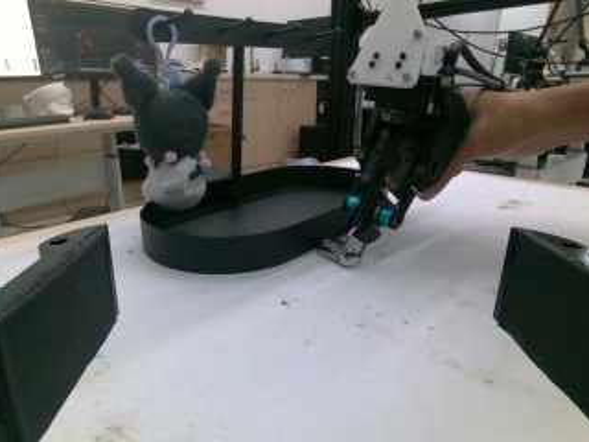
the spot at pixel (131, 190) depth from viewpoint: 2527 millimetres
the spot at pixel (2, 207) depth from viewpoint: 1556 millimetres
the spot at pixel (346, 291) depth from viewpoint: 278 millimetres
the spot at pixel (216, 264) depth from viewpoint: 293 millimetres
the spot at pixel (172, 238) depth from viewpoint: 291 millimetres
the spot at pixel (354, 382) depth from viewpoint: 194 millimetres
